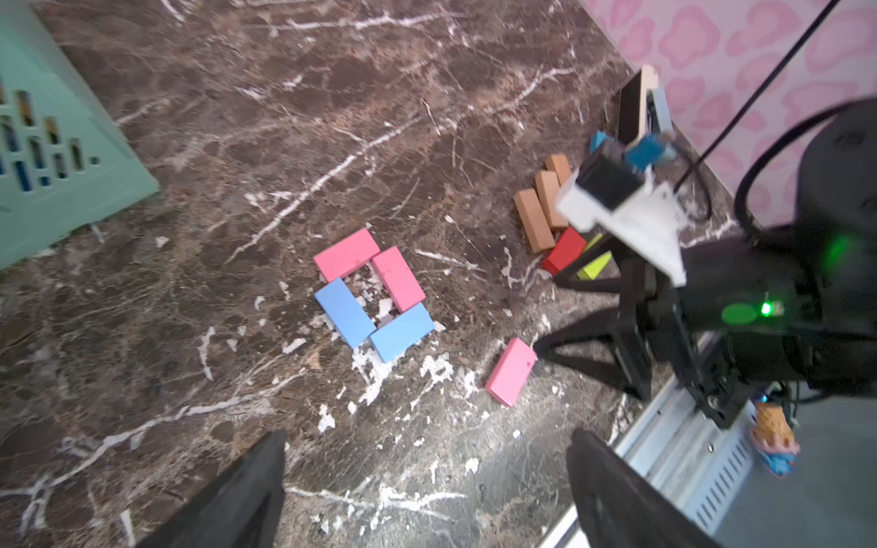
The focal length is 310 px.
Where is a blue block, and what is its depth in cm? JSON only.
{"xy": [336, 299], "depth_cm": 29.0}
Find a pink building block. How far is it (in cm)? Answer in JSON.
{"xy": [336, 261], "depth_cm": 30.0}
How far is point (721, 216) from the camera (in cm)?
49.5
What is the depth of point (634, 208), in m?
0.187
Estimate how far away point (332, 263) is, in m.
0.299
